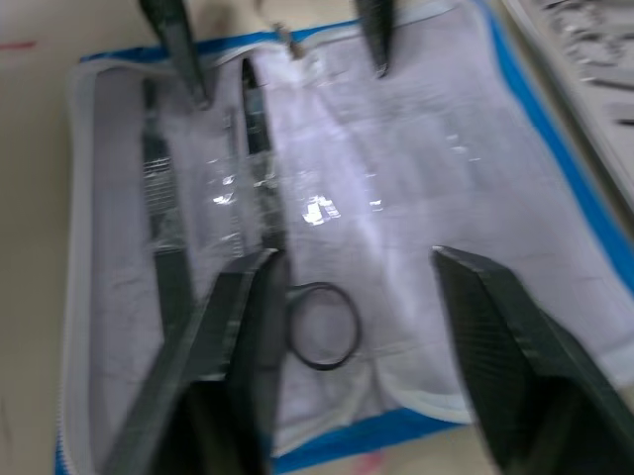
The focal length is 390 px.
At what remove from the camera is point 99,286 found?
0.411 ft

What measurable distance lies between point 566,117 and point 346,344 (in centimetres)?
14.1

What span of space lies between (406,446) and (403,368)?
23 mm

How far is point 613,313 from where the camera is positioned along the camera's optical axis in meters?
0.13

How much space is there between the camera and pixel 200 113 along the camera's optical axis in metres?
0.15

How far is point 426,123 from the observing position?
0.16 m

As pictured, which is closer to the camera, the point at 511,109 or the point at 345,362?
the point at 345,362

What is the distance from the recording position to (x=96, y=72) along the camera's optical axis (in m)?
0.16

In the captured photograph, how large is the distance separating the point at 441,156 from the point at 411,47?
0.06m

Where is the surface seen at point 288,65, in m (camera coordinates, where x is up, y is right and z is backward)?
(0.072, -0.013, -0.165)

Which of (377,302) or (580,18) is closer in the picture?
(377,302)

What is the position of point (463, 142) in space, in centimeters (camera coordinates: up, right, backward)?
(3.7, 5.9, -15.8)

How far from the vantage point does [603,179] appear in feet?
0.52

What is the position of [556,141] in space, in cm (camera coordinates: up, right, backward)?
(4.0, 10.1, -16.3)

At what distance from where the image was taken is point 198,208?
0.14 meters

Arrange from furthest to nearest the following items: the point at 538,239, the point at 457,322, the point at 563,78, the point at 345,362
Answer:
the point at 563,78 > the point at 538,239 > the point at 345,362 > the point at 457,322

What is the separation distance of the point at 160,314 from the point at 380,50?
0.13 metres

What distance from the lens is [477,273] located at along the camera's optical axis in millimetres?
74

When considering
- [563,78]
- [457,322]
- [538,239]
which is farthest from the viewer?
[563,78]

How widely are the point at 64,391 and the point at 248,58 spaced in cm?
13.9

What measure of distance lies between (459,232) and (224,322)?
0.340ft

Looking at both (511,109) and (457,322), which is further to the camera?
(511,109)

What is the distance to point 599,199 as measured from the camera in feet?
0.50
